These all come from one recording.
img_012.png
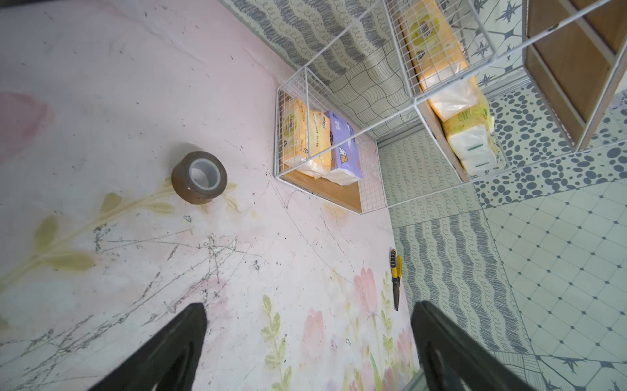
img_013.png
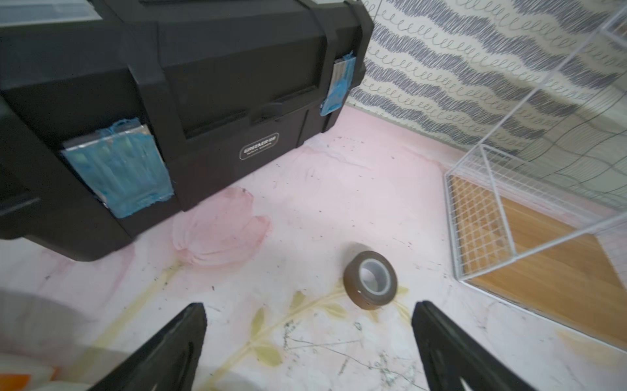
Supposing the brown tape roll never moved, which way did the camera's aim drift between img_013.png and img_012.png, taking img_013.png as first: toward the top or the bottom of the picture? the bottom
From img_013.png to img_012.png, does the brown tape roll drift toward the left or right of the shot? left
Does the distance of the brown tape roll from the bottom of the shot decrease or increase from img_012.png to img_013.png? decrease
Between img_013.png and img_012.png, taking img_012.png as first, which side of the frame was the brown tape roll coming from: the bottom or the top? the top
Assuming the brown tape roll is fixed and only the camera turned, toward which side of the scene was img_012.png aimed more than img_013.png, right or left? right
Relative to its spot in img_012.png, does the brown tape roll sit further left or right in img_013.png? right
